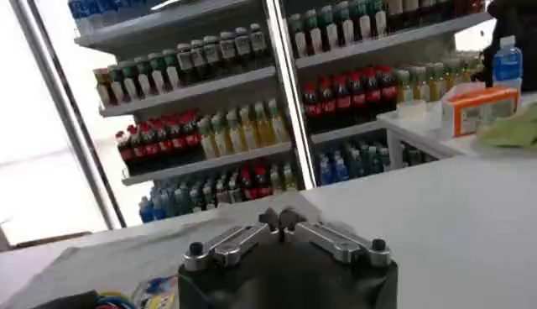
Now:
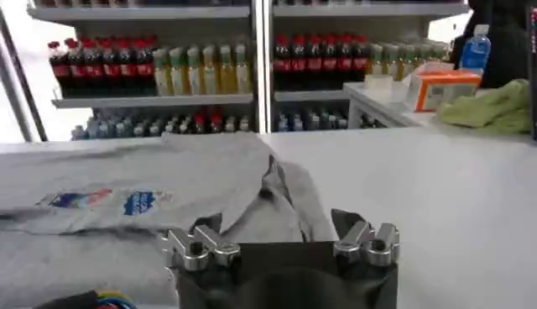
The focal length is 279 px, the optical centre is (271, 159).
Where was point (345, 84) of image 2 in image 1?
[378, 116]
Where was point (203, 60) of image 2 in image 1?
[241, 121]
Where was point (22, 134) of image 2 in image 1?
[101, 213]
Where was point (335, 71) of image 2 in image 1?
[365, 104]
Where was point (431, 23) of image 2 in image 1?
[456, 34]
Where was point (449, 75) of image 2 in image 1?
[481, 96]
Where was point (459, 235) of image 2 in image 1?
[516, 281]
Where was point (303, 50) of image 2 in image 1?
[331, 92]
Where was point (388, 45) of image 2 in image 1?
[415, 68]
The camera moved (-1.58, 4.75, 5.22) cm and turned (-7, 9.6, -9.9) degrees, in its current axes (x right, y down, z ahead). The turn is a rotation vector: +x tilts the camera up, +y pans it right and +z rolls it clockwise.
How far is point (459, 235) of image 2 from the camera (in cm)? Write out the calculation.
Same point in image 1: (516, 281)
Lens distortion: small
Corrected for the turn = (516, 281) rotated by (7, -9.6, 9.9) degrees = (417, 262)
Disparity in x = 417 - 459 = -42 px
Pixels from centre = 417 - 271 = 146 px
Depth = (focal length * move right - pixels from centre * move ahead) / disparity = (279 * (-1.58) - 146 * 5.22) / (-42) = (-440.82 - 762.12) / (-42) = -1202.94 / (-42) = 28.6 cm
